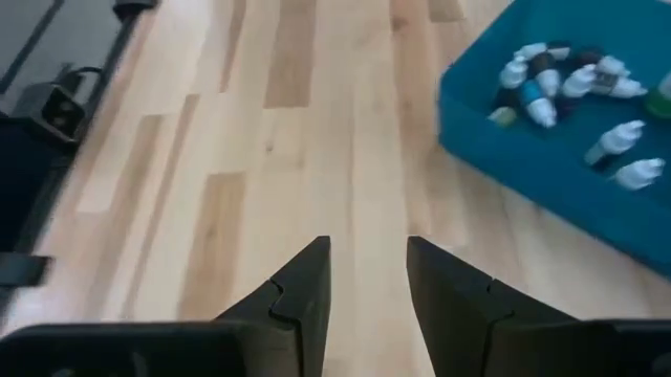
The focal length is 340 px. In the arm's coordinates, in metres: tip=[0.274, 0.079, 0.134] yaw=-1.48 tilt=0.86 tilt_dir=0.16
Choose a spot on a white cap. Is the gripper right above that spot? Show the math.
White cap: at (619, 139)
Spot straight below the gripper: (367, 318)
Error right in the image ≈ 0.188 m
Error up in the image ≈ 0.115 m
Image right, in the arm's axes = (cos(yaw), sin(yaw)) = (cos(-1.48), sin(-1.48)) = (0.091, -0.996)
Image up, in the arm's axes = (-sin(yaw), cos(yaw)) = (0.996, 0.091)
Move = error right × image right + error up × image up = 0.188 × (0.091, -0.996) + 0.115 × (0.996, 0.091) = (0.132, -0.177) m
Target = tip + move = (0.274, 0.079) + (0.132, -0.177) = (0.406, -0.098) m
Length of the move = √(0.132² + (-0.177)²) = 0.221 m
Lined up (within 0.02 m)? 0.221 ≥ 0.02, so no
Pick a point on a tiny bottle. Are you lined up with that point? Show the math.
Tiny bottle: at (611, 85)
Spot straight below the gripper: (367, 318)
Error right in the image ≈ 0.221 m
Error up in the image ≈ 0.187 m
Image right, in the arm's axes = (cos(yaw), sin(yaw)) = (cos(-1.48), sin(-1.48)) = (0.091, -0.996)
Image up, in the arm's axes = (-sin(yaw), cos(yaw)) = (0.996, 0.091)
Move = error right × image right + error up × image up = 0.221 × (0.091, -0.996) + 0.187 × (0.996, 0.091) = (0.206, -0.203) m
Target = tip + move = (0.274, 0.079) + (0.206, -0.203) = (0.480, -0.124) m
Length of the move = √(0.206² + (-0.203)²) = 0.289 m
Lined up (within 0.02 m)? 0.289 ≥ 0.02, so no
